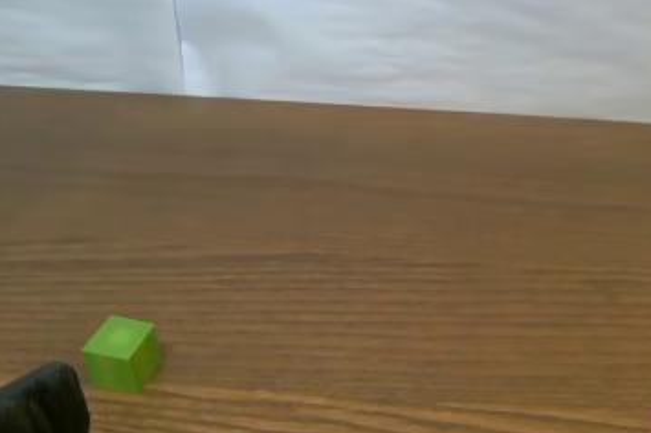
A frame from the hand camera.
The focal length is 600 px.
Is the green cube left or right of the robot hand? Answer in a sentence.
Answer: With the gripper as reference, the green cube sits to the left.
The green cube: how far in front of the fingers, along the direction the hand points? Roughly is fine. Answer in a sentence.
Answer: The fingertips would come level with the green cube after a forward move of 5 in.
